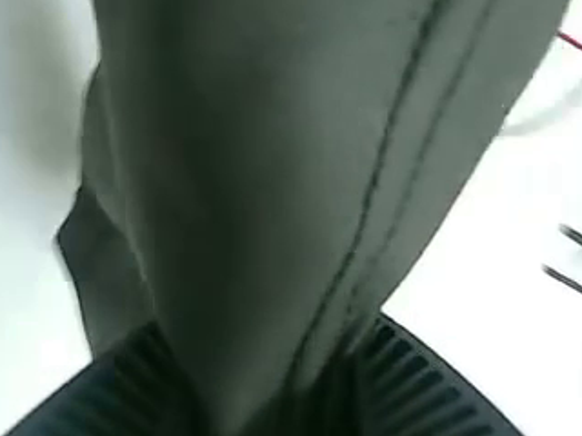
The point at [146, 355] from the point at [17, 79], distance? (in millimetres) A rough figure will do. Spell it out.
one hundred eighty millimetres
I'd like to know the distance between the point at [71, 59] and the point at [17, 200]. (in millimetres) A rough figure will do. Spell it out.
fifty millimetres
Distance from camera: which is greater, the point at [504, 186] or the point at [146, 355]?
the point at [504, 186]
Could you work out the distance between the point at [46, 51] and the point at [504, 186]? (in millimetres) A rough figure will do. Spell it out.
one hundred seventy-one millimetres
what is distance of the point at [17, 79] to the camera
(in millimetres) A rough figure will do. Spell it out.
two hundred sixty-nine millimetres
Which is further off, the point at [199, 396] or the point at [17, 200]?
the point at [17, 200]
Could you estimate how far the point at [71, 59] is from the camera? (in millimetres) A rough figure will do. Spell it out.
two hundred seventy-two millimetres
